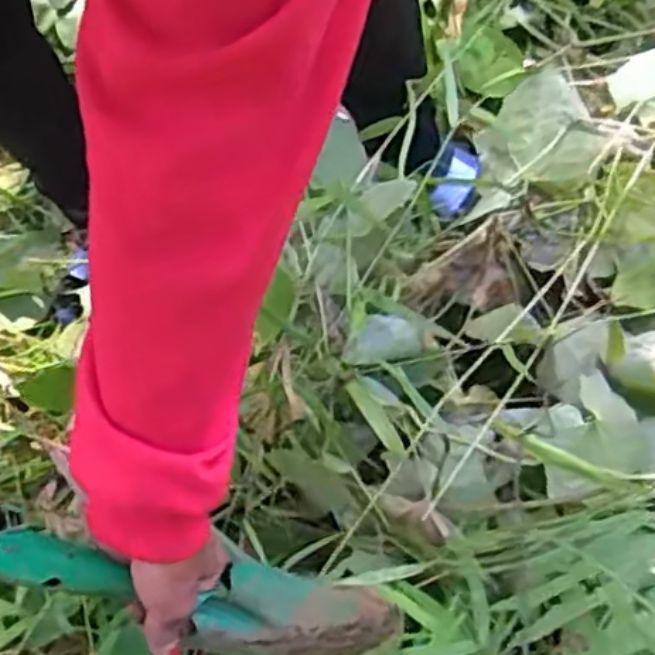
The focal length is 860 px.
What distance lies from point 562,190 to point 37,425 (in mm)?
492

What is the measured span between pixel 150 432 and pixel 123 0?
18.7 centimetres

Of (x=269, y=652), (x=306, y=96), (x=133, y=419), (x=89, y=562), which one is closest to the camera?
(x=306, y=96)

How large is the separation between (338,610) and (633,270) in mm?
354

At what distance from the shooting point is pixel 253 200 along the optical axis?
1.016 ft

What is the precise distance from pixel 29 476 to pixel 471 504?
0.378m

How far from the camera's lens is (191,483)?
385 mm

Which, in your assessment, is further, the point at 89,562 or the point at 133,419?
the point at 89,562

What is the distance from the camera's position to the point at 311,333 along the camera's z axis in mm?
610

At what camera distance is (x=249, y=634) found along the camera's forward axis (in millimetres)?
484

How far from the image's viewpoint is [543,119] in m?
0.715

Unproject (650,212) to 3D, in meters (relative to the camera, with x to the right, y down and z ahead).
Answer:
(0.257, -0.092, 0.695)

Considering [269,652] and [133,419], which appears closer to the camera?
[133,419]

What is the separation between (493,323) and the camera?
2.345 ft

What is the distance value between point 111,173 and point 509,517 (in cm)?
44.6

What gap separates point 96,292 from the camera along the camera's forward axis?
1.161 ft

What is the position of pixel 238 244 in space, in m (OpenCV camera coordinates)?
(-0.034, -0.032, 0.321)

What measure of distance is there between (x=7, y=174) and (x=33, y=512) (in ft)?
1.258

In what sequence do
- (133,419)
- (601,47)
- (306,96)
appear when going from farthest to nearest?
(601,47) > (133,419) > (306,96)

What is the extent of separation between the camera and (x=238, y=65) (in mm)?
261

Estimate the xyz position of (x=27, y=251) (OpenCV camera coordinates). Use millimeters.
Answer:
(-314, -80, 879)

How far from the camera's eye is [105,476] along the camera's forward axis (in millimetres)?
393

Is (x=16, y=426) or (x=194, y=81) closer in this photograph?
(x=194, y=81)
